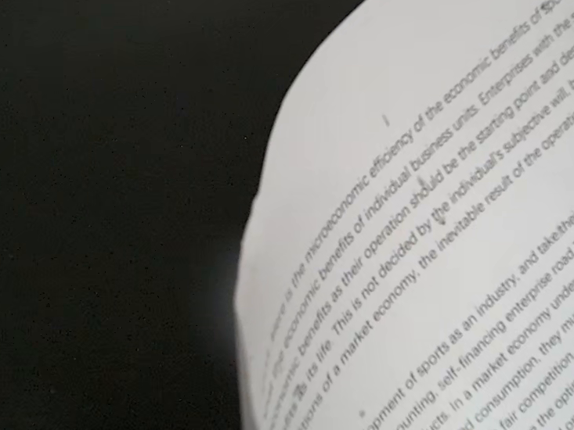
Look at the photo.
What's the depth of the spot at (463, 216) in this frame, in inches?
5.5 inches.

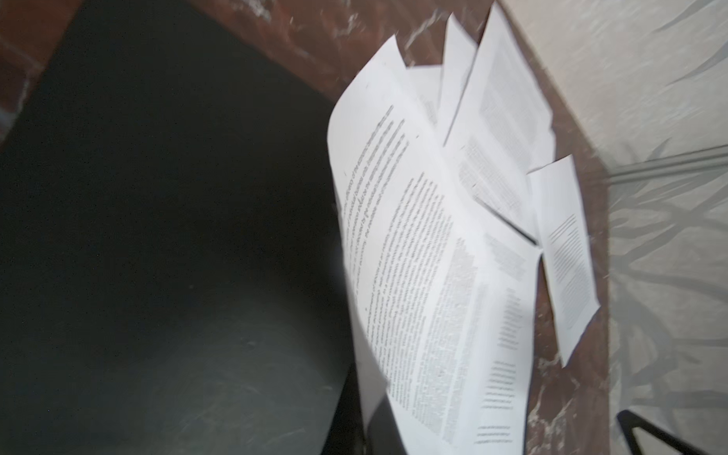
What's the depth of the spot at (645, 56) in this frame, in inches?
17.4 inches.

